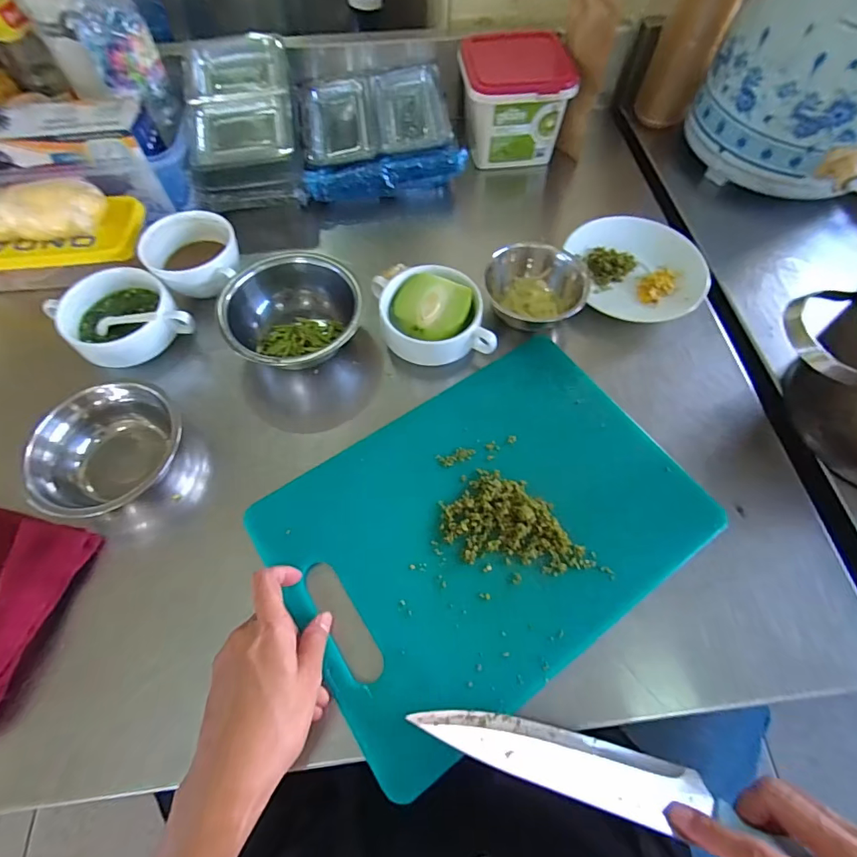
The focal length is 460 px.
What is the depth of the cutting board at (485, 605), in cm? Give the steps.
Edge pixels: (330, 694), (639, 426)
True size: about 35.3 cm
Size in the image = sqrt((639 - 330)^2 + (694 - 426)^2) = 409 px
Distance from the camera = focal length * true size / size in the image = 460 * 35.3 / 409 = 39.7 cm
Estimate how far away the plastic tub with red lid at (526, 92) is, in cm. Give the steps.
Edge pixels: (518, 32), (518, 168)
True size: about 17.8 cm
Size in the image = 168 - 32 = 136 px
Distance from the camera = focal length * true size / size in the image = 460 * 17.8 / 136 = 60.2 cm
